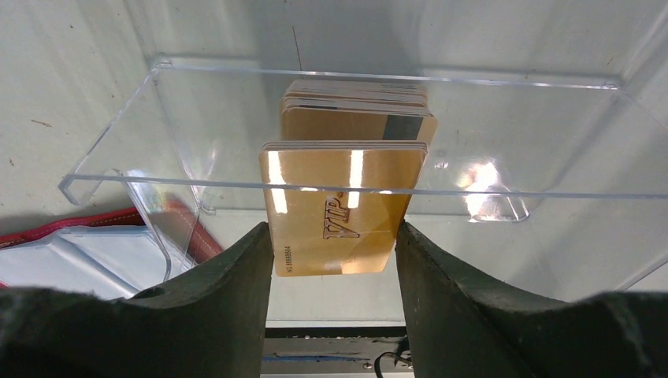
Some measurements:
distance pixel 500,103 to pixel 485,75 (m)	0.017
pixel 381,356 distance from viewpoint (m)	0.381
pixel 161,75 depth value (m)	0.133
